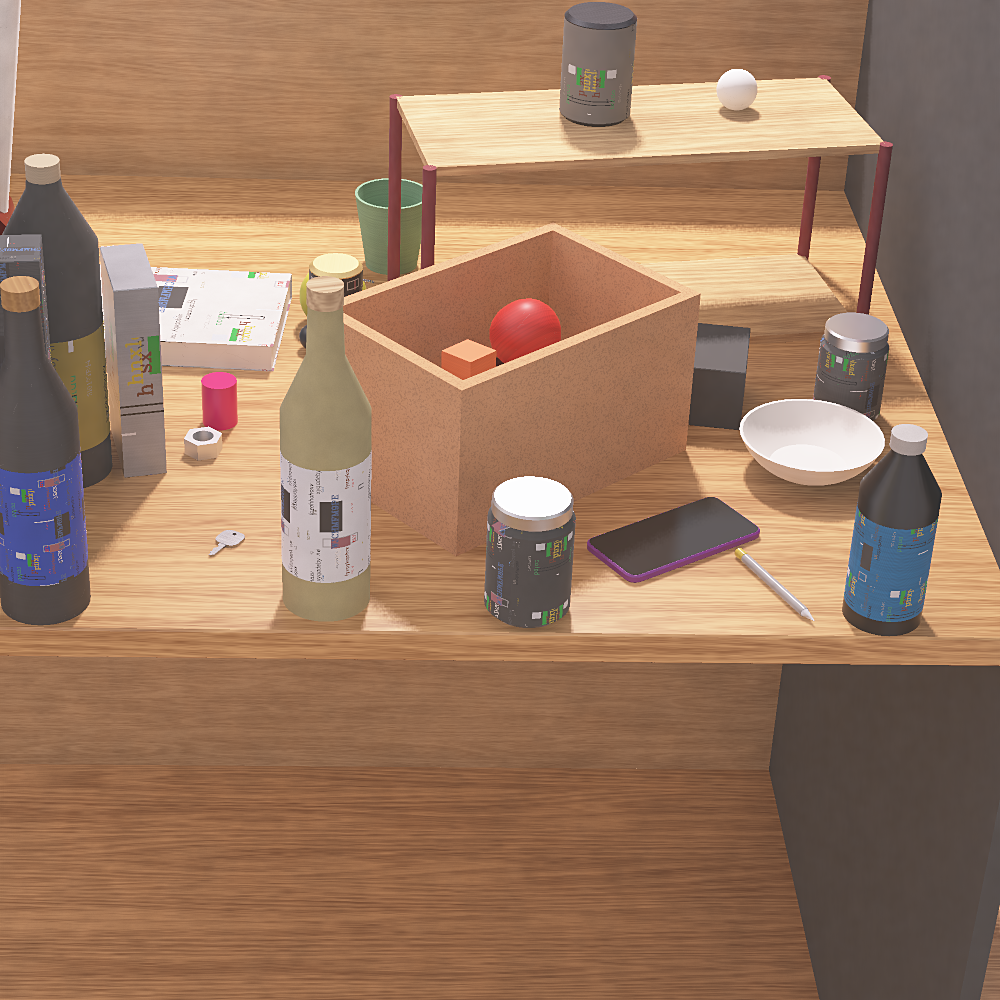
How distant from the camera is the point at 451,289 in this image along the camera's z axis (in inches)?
83.18

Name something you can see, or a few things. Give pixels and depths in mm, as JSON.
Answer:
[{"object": "cup", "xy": [378, 223], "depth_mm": 2424}, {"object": "bottle", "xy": [325, 471], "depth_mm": 1811}]

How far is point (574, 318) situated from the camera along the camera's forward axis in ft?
7.214

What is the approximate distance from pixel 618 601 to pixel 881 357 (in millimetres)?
429

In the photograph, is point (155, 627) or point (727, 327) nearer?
point (155, 627)

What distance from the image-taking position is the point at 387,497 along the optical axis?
203.4 cm

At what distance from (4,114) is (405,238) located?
547mm

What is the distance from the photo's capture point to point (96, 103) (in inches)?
103.05

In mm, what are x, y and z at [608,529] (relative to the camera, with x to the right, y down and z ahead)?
(100, 27, 2032)

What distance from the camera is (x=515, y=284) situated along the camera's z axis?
2.174 meters

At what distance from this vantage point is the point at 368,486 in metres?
1.850

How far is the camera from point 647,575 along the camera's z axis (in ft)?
6.428

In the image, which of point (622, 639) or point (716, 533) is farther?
point (716, 533)

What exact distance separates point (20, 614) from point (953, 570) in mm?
824

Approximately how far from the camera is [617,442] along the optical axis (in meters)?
2.079

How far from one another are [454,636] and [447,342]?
0.371 meters

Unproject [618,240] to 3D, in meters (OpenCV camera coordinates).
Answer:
(0.137, -0.301, 2.565)

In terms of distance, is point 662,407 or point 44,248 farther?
point 662,407
